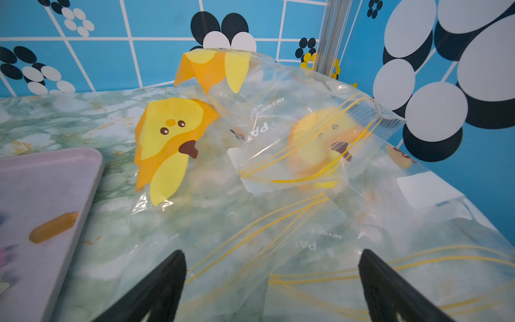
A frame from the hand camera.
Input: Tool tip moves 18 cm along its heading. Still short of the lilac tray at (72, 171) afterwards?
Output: nope
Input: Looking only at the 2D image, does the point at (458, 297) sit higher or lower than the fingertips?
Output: lower
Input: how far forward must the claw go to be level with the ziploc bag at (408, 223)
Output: roughly 3.4 in
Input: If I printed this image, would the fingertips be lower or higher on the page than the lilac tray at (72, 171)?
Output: lower
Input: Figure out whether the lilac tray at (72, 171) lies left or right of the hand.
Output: left
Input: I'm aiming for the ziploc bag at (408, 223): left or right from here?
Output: right
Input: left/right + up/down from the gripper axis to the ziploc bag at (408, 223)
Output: 6.1 in right, then 2.4 in down
